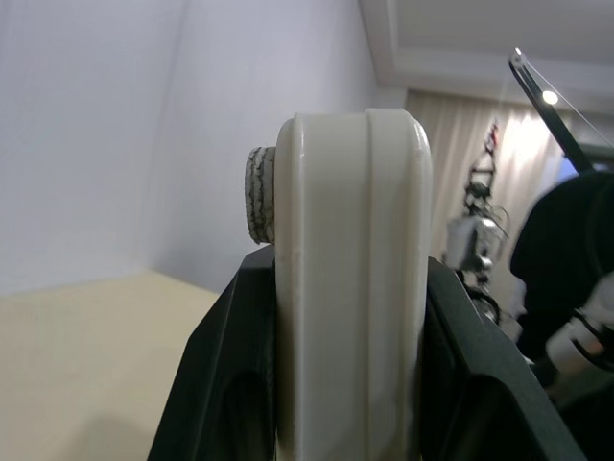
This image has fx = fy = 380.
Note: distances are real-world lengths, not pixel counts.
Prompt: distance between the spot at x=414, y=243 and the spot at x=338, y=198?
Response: I'd say 1.5 cm.

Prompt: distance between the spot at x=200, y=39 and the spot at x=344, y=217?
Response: I'd say 92.7 cm.

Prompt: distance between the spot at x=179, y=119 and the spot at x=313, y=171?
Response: I'd say 87.9 cm.

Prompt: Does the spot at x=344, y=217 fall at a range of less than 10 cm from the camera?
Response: yep

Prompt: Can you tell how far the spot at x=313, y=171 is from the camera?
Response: It's about 6.7 cm away.

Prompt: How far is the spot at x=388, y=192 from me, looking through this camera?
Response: Depth: 6.6 cm.

